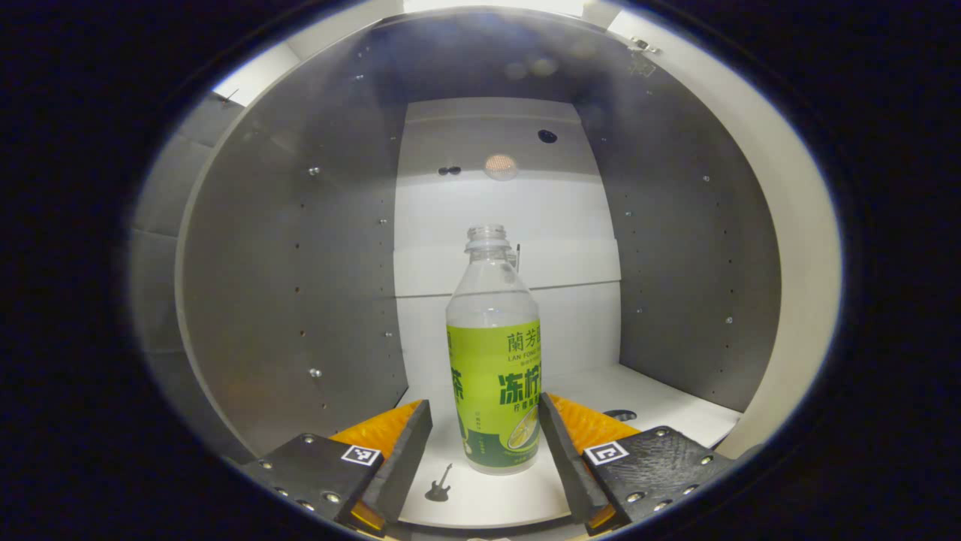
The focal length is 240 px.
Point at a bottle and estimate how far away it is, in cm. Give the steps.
Position in the image: (492, 306)
Edge pixels: (449, 353), (540, 346)
Apparent span = √((540 - 449)² + (353 - 346)²) = 91 px
Physical span ≈ 5.2 cm
Depth = focal length · physical span / apparent span = 240 · 5.2 / 91 = 13.7 cm
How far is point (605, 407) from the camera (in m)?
0.210
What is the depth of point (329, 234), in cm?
16.2
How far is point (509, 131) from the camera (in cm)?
36.0
